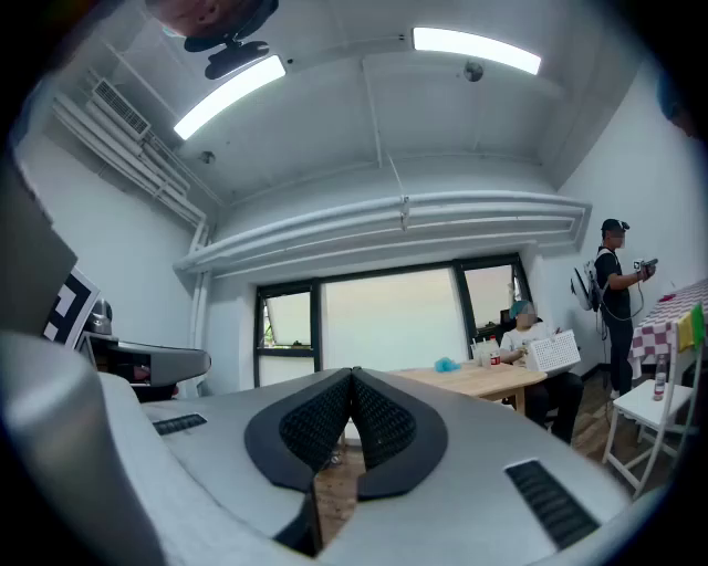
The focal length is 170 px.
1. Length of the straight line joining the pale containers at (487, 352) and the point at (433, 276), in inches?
40.9 in
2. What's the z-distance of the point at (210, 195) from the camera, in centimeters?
194.6 cm
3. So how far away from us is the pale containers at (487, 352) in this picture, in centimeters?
91.8 cm
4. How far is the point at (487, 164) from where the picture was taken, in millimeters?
1595 mm
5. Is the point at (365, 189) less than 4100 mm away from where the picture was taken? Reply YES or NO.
YES
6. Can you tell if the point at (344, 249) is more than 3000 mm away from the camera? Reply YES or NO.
NO
